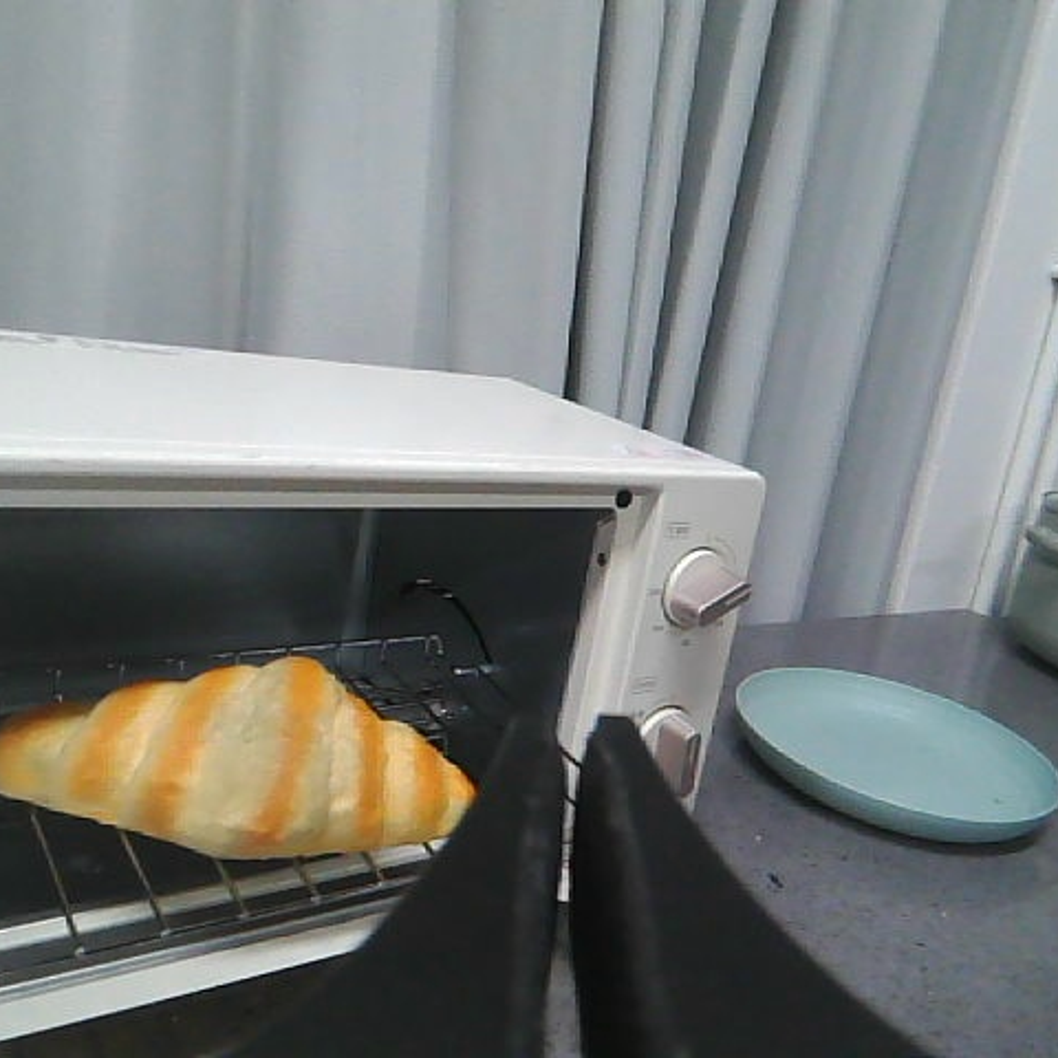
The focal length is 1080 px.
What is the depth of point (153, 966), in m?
0.350
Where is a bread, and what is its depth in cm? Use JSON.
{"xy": [228, 757], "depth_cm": 33.8}
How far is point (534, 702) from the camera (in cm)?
49.6
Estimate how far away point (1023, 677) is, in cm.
86.8
